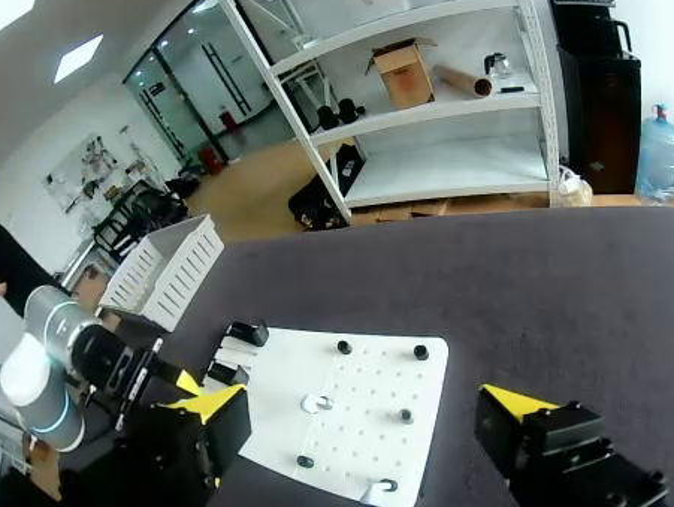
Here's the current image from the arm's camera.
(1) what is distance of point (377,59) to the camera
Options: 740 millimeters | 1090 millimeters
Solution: 1090 millimeters
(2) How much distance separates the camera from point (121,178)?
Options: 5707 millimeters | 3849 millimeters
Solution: 3849 millimeters
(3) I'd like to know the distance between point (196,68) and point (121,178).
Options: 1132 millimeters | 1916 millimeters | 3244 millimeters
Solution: 1916 millimeters
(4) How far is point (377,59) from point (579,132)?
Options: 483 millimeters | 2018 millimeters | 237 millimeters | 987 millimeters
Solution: 987 millimeters
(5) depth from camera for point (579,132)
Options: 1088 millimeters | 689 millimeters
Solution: 1088 millimeters
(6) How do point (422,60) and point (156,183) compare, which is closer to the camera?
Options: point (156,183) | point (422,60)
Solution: point (422,60)
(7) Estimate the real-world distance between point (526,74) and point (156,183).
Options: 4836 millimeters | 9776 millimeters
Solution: 4836 millimeters
